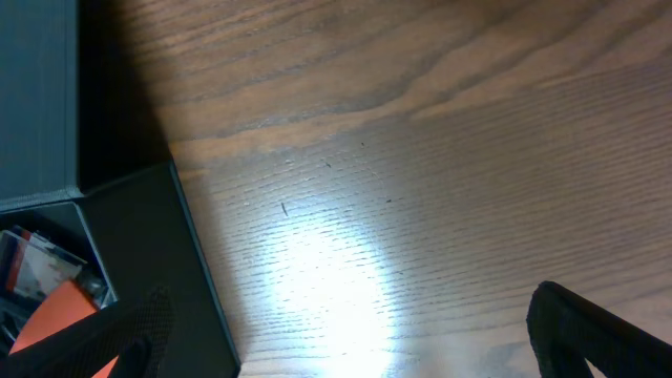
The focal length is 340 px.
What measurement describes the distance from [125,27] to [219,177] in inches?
4.31

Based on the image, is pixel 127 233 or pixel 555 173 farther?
pixel 555 173

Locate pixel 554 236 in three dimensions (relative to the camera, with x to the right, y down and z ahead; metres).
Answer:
(0.149, 0.033, 0.227)

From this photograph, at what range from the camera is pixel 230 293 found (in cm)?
26.2

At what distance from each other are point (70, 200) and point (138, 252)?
51 millimetres

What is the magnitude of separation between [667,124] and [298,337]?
0.282 metres

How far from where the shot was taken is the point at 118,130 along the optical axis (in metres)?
0.231

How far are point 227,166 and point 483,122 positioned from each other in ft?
0.552

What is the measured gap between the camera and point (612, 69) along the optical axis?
195 millimetres

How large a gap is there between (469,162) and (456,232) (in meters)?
0.049

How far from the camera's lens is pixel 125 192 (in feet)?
0.626

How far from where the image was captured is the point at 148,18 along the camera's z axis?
0.208 meters

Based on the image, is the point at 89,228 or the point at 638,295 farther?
the point at 638,295

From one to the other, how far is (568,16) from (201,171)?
0.798 feet

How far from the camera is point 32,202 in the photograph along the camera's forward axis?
159 millimetres

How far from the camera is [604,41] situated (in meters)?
0.191

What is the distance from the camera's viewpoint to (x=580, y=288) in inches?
9.29

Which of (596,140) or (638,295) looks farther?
(638,295)

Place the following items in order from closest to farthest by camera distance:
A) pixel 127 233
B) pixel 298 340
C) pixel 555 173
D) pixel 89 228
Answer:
pixel 89 228, pixel 127 233, pixel 555 173, pixel 298 340

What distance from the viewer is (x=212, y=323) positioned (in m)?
0.253

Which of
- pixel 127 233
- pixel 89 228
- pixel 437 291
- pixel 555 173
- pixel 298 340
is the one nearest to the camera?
pixel 89 228

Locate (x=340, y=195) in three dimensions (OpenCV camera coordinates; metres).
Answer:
(0.005, 0.006, 0.231)

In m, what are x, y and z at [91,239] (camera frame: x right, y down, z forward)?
(-0.120, 0.026, 0.169)
